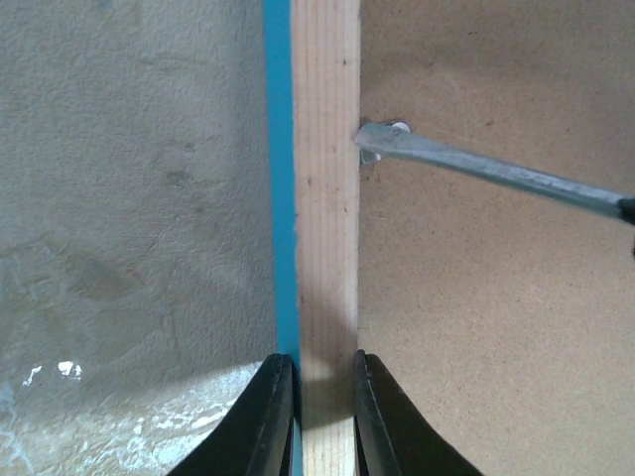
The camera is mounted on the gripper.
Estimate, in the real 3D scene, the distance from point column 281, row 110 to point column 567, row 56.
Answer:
Just about 8.4 cm.
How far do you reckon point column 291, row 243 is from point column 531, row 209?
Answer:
I'd say 7.6 cm.
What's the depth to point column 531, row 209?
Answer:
Depth: 11.4 cm.
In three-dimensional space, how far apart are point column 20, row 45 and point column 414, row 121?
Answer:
Roughly 8.3 cm.
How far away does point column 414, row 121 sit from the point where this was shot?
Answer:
About 9.5 cm.
